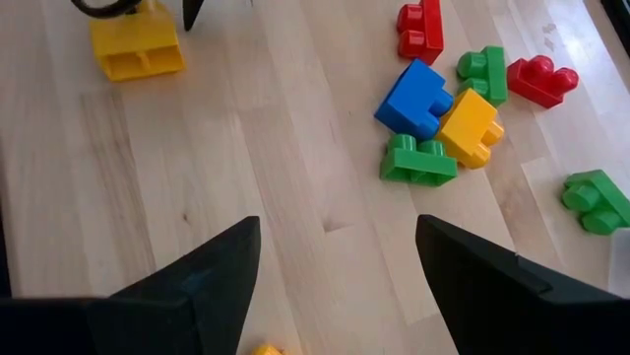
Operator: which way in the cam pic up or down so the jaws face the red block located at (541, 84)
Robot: Up
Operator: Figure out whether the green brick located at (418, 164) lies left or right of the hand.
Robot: Right
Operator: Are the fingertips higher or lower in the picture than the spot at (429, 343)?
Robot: Higher
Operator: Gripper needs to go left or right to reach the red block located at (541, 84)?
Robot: Right
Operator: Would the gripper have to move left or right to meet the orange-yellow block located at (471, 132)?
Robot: Right
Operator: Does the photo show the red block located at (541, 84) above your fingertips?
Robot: Yes
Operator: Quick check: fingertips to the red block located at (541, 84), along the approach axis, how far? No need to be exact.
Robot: 0.27 meters
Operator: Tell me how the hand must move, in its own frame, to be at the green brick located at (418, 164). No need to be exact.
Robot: 0.08 meters to the right; 0.03 meters down; 0.18 meters forward
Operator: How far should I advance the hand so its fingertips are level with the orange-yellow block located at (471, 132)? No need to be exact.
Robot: 0.21 meters
